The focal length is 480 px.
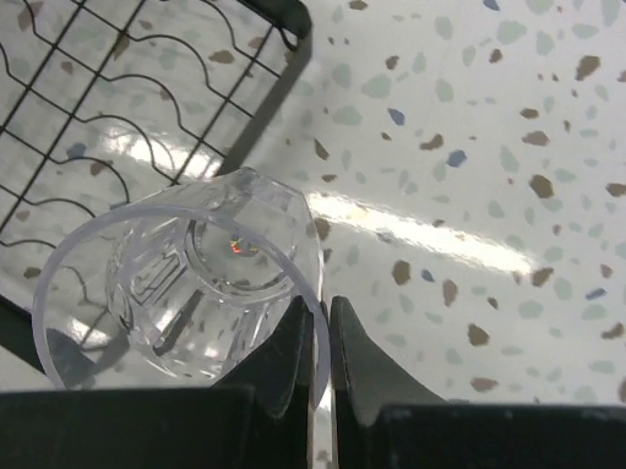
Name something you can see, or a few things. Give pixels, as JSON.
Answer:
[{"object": "clear ribbed tumbler", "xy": [189, 279]}]

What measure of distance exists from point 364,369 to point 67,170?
35.5 cm

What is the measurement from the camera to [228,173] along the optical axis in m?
0.348

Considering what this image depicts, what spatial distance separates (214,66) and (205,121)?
4.3 cm

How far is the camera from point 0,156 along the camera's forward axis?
1.221 feet

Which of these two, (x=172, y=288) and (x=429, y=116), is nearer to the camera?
(x=172, y=288)

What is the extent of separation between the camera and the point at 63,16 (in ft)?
1.237

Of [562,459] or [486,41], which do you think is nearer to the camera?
[562,459]

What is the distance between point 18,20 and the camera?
1.243 ft

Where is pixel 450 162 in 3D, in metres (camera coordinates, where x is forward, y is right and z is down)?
(0.375, 0.107, -0.056)

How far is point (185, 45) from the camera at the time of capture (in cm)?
37.6

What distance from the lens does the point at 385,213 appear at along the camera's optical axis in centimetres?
37.4

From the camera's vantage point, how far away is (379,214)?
374 millimetres

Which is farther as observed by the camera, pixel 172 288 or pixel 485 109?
pixel 485 109

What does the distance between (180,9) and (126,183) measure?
0.140 meters

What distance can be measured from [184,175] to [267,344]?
0.293 metres

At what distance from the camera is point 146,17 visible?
37.6cm

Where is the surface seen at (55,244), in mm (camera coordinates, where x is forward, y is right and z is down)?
(372, -197, 8)
